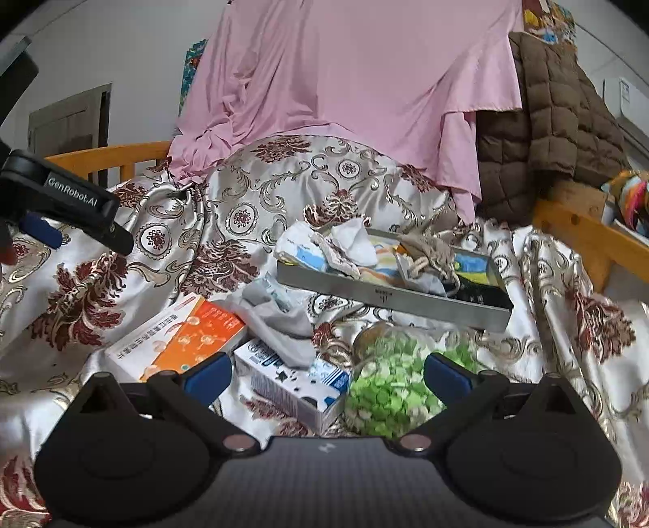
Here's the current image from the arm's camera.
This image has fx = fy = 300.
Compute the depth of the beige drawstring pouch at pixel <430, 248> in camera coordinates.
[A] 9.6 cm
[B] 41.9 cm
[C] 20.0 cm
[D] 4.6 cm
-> B
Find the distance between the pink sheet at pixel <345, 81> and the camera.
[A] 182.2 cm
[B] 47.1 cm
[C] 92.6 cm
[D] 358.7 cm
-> C
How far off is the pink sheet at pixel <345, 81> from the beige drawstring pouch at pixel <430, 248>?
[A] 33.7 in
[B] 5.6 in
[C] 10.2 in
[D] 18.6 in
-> A
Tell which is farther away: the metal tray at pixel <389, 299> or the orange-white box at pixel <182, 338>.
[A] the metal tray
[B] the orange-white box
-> A
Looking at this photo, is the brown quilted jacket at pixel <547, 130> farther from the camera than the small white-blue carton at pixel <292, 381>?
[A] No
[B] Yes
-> B
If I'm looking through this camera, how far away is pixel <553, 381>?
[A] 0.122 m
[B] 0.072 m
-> B
